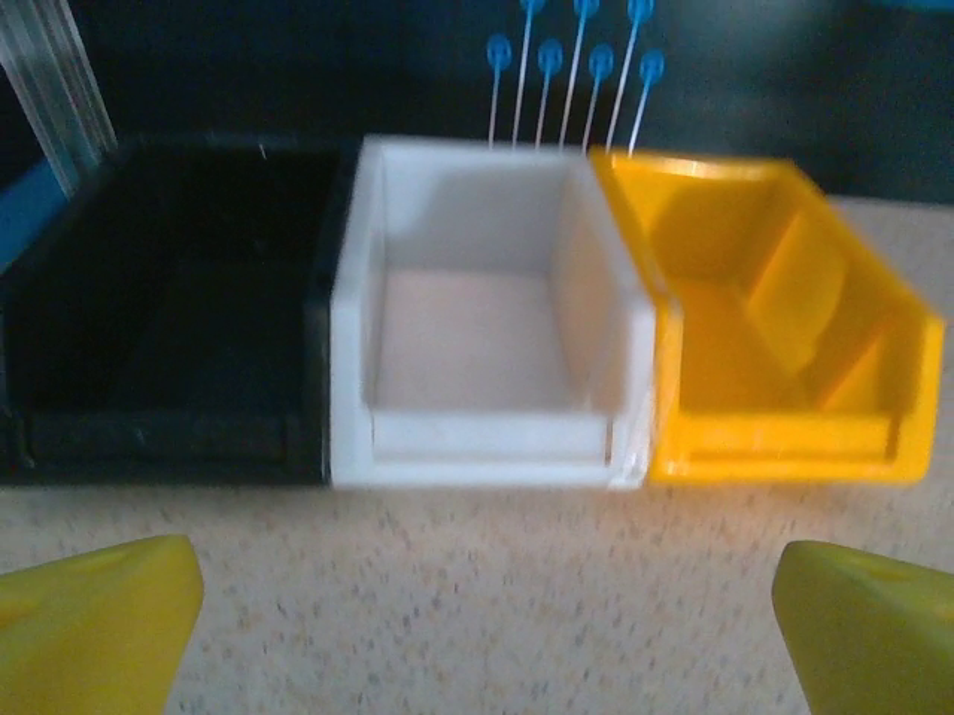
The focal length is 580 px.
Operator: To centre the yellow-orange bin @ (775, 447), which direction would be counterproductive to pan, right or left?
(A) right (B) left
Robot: (B) left
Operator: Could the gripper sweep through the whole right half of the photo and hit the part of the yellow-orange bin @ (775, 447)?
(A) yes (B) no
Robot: (A) yes
